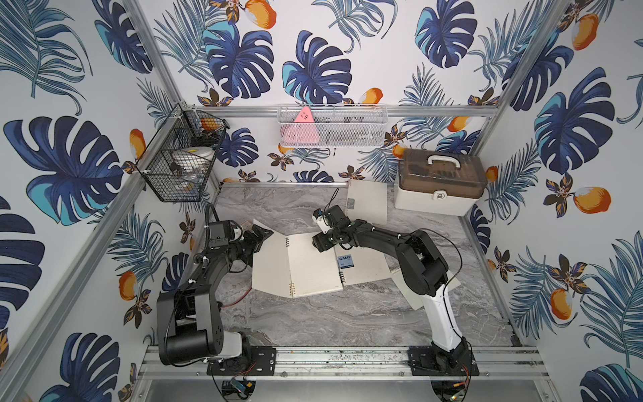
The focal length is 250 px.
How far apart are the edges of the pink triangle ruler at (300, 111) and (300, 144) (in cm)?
11.4
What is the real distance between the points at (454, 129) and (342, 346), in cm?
93.8
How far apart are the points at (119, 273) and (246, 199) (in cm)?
58.4
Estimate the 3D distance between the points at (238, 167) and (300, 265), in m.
0.585
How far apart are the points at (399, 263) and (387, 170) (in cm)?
71.9
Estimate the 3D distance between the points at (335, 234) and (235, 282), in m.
0.416
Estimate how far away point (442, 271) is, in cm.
59.1
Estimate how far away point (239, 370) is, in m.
0.713
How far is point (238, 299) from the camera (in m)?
0.886
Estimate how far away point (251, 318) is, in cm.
84.5
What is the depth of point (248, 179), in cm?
127.5
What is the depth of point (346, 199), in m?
1.172
